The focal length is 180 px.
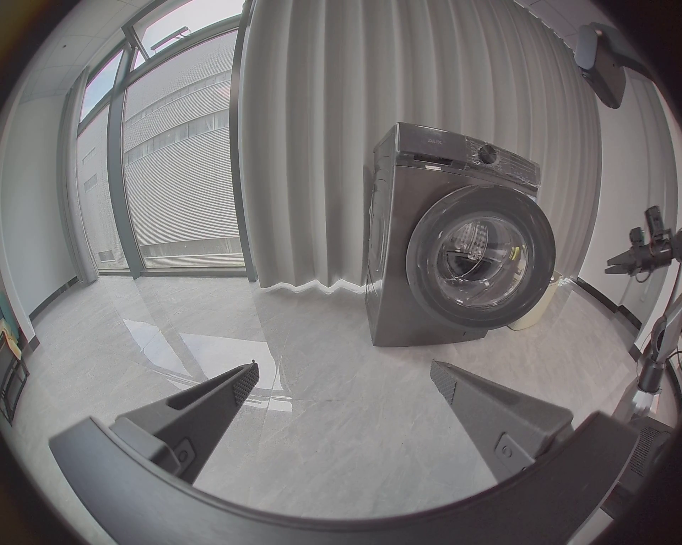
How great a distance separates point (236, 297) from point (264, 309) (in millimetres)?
262

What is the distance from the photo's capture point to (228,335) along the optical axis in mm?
799

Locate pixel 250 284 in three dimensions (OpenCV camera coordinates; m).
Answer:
(-0.648, 0.091, 1.249)

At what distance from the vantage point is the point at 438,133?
393 millimetres

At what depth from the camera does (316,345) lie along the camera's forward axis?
77.8cm

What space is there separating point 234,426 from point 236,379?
646mm

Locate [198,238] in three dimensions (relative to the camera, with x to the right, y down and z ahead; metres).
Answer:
(-1.169, -0.268, 1.274)

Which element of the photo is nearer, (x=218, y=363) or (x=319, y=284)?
(x=218, y=363)

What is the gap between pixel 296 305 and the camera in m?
1.04

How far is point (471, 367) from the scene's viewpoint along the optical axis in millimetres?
628

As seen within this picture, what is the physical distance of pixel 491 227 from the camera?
52.1cm

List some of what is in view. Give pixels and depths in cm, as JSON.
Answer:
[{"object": "machine", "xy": [439, 235], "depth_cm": 52.5}]

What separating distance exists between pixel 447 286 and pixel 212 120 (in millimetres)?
1668

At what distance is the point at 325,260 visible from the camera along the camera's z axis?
1.11m

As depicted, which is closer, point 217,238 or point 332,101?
point 332,101

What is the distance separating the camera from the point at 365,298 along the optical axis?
107.4 cm

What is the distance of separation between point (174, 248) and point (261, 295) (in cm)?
106.7

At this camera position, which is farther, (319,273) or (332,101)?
(319,273)
